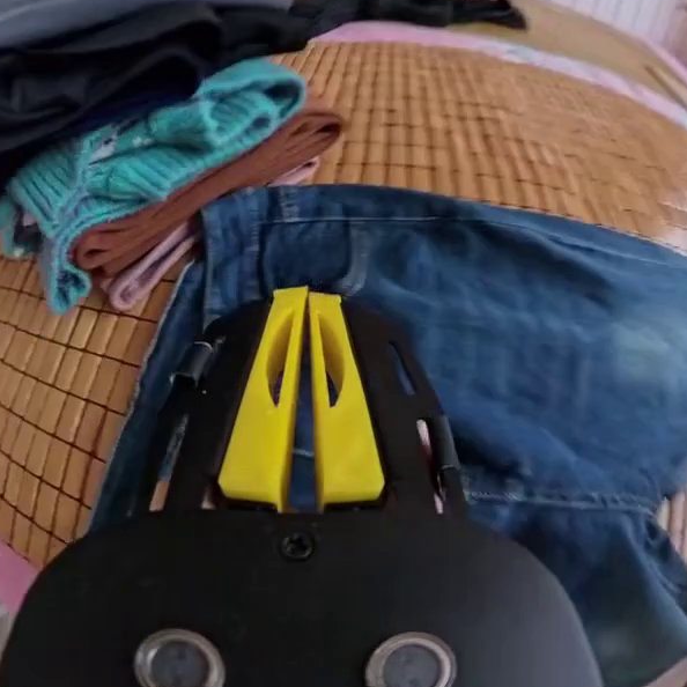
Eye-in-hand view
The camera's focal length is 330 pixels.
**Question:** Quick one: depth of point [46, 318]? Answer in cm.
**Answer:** Estimated at 25.9 cm.

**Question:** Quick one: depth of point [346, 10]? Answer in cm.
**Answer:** Estimated at 49.6 cm.

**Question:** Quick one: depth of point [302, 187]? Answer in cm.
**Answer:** Estimated at 27.3 cm.

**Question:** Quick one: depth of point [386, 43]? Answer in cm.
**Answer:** Estimated at 48.2 cm.

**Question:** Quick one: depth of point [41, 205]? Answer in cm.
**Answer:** Estimated at 13.9 cm.

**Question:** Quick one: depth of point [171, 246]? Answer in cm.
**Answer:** Estimated at 25.8 cm.

